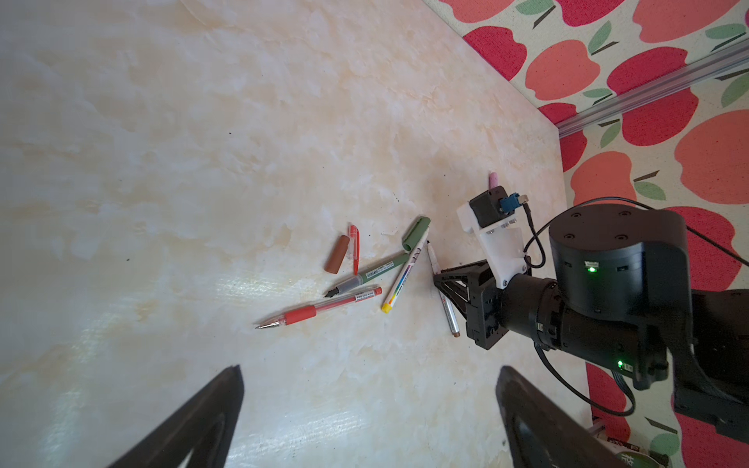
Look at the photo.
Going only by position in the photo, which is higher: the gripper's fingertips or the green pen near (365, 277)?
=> The green pen near (365, 277)
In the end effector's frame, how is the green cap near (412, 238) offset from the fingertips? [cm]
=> Right by 6.1 centimetres, down by 7.7 centimetres and forward by 24.1 centimetres
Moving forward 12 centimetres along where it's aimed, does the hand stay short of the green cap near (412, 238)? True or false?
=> True
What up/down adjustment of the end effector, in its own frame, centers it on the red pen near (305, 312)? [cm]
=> Down by 9.2 centimetres
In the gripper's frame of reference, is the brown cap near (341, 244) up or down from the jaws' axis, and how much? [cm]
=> Down by 5.4 centimetres
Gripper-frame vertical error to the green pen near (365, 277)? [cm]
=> Down by 8.8 centimetres
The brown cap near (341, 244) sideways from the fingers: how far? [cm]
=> Left by 2.6 centimetres
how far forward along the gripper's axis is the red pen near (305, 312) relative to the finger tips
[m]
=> 0.130 metres
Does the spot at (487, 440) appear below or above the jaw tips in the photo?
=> Below
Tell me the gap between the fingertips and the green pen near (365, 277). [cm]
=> 19.8 centimetres
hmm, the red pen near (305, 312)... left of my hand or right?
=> Left
